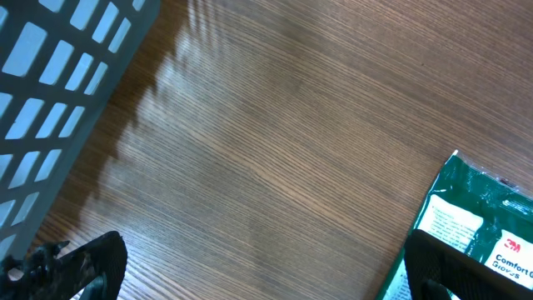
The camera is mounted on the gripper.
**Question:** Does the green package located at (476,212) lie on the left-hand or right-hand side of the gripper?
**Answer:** right

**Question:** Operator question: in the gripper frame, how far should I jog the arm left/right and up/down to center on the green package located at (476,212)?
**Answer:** right by 20 cm, then down by 9 cm

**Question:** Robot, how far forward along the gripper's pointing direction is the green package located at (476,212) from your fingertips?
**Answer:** 13 cm

